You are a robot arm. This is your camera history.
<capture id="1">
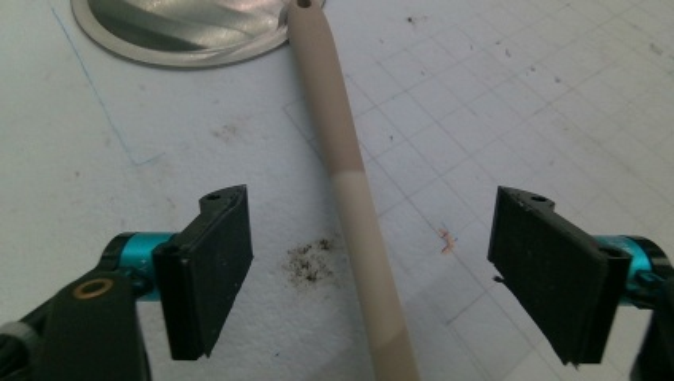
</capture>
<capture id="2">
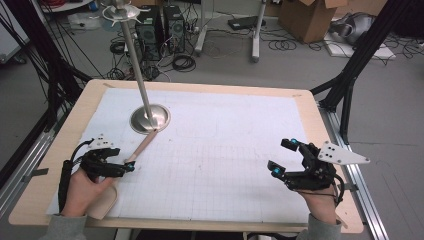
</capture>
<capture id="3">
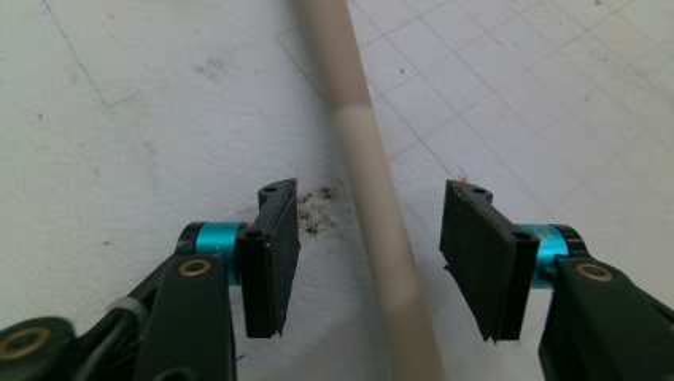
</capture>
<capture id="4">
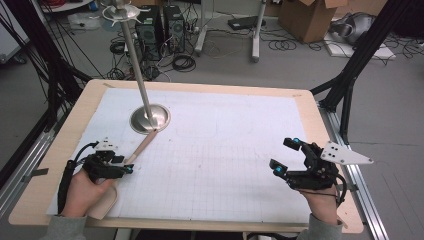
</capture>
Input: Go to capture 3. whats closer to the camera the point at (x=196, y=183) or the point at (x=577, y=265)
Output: The point at (x=577, y=265)
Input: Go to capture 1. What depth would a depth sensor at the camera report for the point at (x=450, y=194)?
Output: Approximately 151mm
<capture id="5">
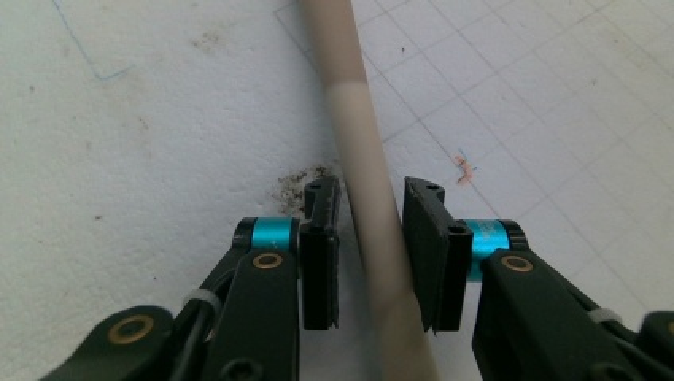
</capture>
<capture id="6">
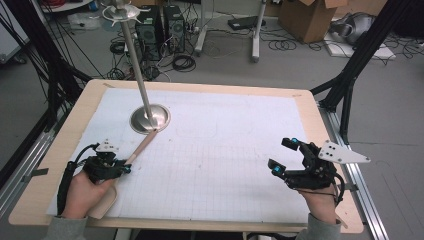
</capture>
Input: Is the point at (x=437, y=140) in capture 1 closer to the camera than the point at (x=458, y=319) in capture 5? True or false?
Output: False
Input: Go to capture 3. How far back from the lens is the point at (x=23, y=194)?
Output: Approximately 117mm
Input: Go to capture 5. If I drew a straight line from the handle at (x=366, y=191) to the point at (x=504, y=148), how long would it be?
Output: Approximately 64mm
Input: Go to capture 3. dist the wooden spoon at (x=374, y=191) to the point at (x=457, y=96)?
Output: Approximately 57mm
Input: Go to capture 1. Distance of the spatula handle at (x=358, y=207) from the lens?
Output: Approximately 134mm
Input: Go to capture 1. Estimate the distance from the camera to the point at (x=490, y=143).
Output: Approximately 165mm
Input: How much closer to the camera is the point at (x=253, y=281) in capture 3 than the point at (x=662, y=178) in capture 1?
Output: 90mm
